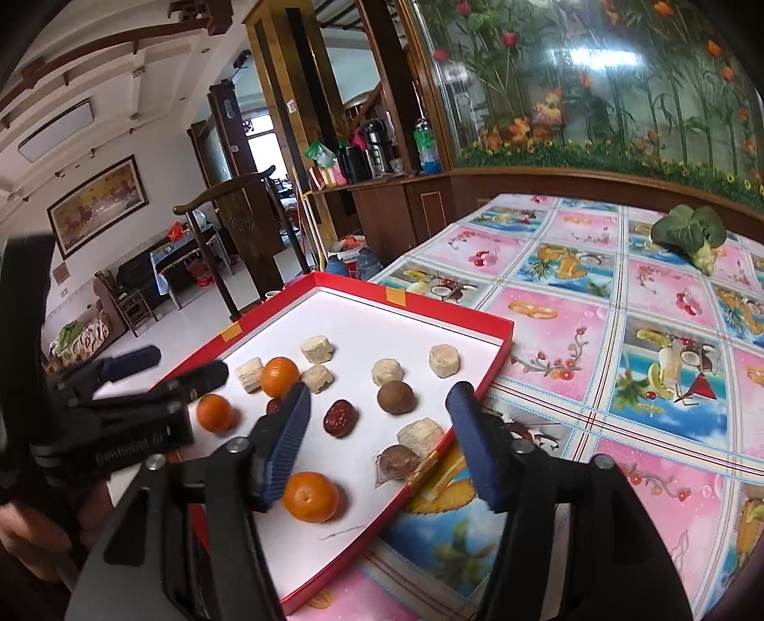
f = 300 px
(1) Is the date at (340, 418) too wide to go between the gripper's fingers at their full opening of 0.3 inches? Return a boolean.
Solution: true
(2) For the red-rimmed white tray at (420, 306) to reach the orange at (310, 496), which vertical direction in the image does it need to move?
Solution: down
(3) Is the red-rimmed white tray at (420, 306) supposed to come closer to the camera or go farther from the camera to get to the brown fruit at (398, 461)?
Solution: closer
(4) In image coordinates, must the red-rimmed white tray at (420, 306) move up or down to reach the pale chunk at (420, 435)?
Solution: down
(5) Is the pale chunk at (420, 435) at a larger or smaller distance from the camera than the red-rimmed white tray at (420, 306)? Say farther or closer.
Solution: closer
